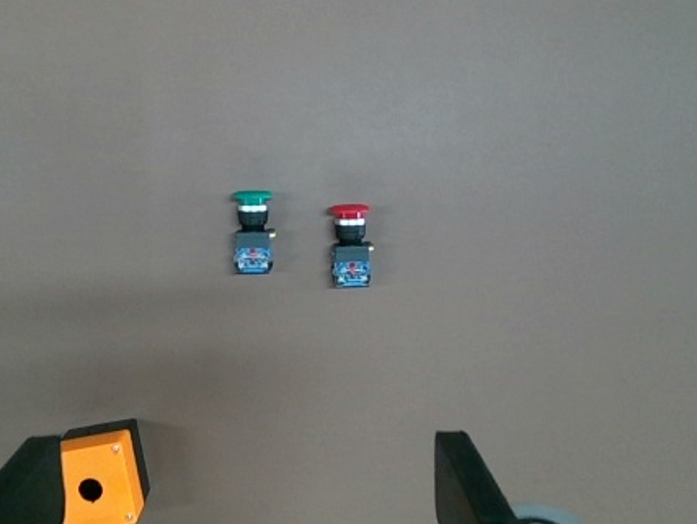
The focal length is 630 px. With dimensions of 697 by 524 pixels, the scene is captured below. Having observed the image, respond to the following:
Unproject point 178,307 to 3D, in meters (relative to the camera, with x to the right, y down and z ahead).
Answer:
(-0.169, 0.045, 0.621)

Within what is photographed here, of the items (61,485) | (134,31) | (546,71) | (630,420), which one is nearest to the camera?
(61,485)

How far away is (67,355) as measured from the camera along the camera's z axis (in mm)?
615

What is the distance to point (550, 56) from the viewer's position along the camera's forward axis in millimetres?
627

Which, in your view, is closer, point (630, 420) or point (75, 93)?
point (75, 93)

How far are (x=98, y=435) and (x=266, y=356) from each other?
0.178m

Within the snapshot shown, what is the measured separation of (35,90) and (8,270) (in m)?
0.179

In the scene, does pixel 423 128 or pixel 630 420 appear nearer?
pixel 423 128

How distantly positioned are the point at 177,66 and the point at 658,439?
61.6 cm

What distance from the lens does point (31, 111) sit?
582 millimetres

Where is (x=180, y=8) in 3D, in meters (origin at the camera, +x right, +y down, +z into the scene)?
(-0.163, -0.245, 0.584)

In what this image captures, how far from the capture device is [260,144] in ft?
1.998

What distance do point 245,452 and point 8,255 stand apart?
308mm

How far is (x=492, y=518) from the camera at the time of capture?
0.120 meters

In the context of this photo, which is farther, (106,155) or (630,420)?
(630,420)

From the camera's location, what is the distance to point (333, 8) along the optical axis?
0.599 metres

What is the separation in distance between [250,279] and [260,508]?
235mm

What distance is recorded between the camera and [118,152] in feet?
1.954

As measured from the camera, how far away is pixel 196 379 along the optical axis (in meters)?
0.632

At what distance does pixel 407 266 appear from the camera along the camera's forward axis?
2.098ft

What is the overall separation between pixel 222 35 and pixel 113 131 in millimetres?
142

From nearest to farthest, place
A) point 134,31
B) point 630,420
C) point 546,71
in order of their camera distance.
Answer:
point 134,31 → point 546,71 → point 630,420

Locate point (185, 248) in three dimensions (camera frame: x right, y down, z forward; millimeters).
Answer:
(-162, -13, 614)
